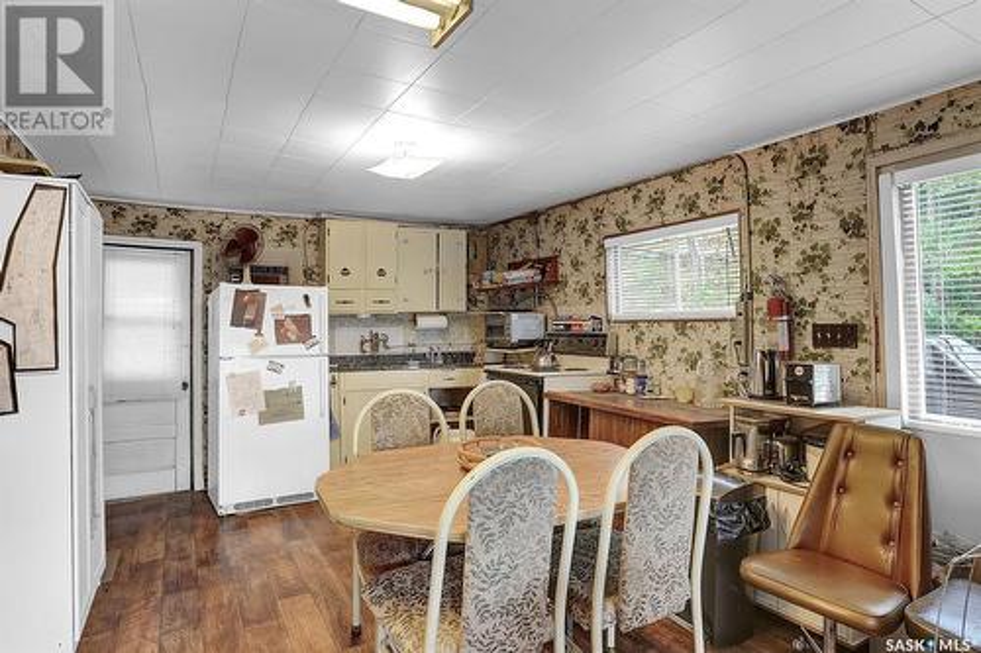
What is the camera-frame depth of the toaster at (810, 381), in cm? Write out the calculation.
Edges: (784, 384), (842, 384)
True span across the view: about 27.3 cm
Apparent span = 842 - 784 = 58 px
Focal length: about 530 px
Distance = focal length * true span / apparent span = 530 * 27.3 / 58 = 249.5 cm
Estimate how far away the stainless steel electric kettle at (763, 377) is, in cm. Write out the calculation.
Edges: (765, 349), (766, 399)
True span across the view: about 26.6 cm
Apparent span = sqrt((766 - 765)^2 + (399 - 349)^2) = 50 px
Distance = focal length * true span / apparent span = 530 * 26.6 / 50 = 282.0 cm
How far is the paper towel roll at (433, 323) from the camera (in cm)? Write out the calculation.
Edges: (415, 322), (448, 321)
True span across the view: about 33.7 cm
Apparent span = sqrt((448 - 415)^2 + (322 - 321)^2) = 33 px
Distance = focal length * true span / apparent span = 530 * 33.7 / 33 = 541.2 cm
